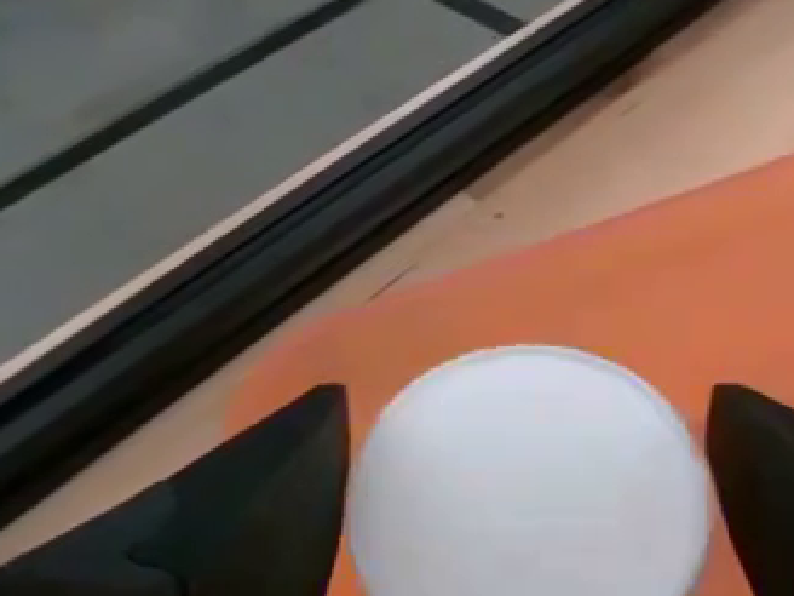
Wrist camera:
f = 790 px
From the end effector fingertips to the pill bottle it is 0.7 in.
